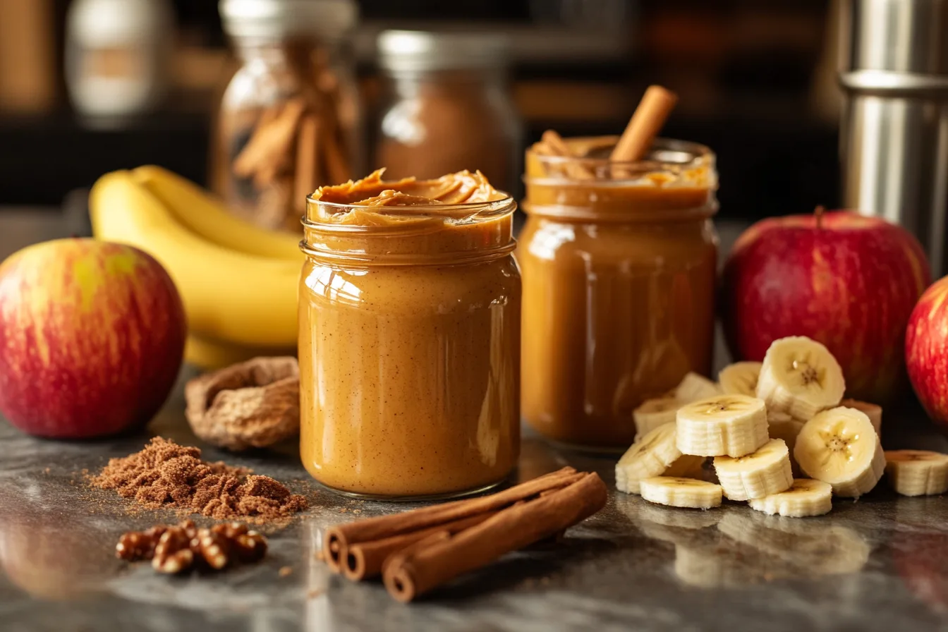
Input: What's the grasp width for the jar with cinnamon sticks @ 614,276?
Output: 8.2 cm
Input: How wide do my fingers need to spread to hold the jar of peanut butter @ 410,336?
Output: 8.0 cm
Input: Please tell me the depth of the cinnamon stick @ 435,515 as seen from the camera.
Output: 60.1 cm
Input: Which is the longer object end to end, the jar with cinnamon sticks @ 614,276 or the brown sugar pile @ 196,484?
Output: the jar with cinnamon sticks
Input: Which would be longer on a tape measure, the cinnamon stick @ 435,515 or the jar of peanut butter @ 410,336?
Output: the jar of peanut butter
